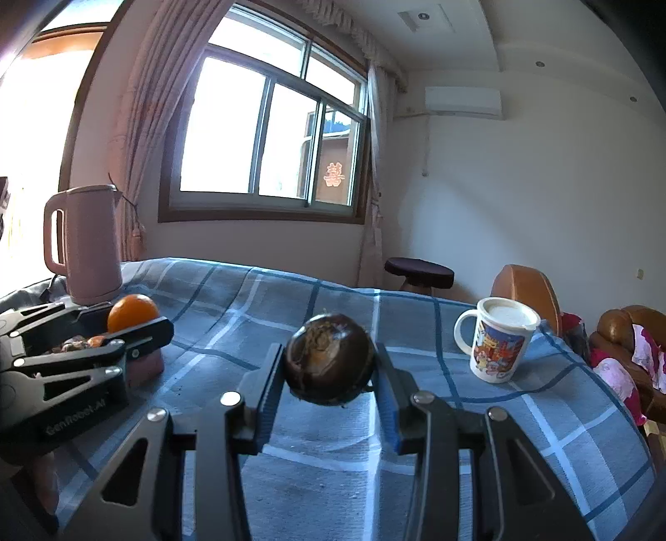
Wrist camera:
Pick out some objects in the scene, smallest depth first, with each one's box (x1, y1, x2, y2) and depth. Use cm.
1. orange fruit: [107, 294, 160, 333]; 12.4 cm
2. white printed mug: [454, 297, 540, 383]; 24.8 cm
3. brown leather chair: [491, 265, 562, 337]; 96.5 cm
4. white air conditioner: [425, 87, 502, 119]; 153.4 cm
5. dark round stool: [385, 257, 454, 295]; 194.5 cm

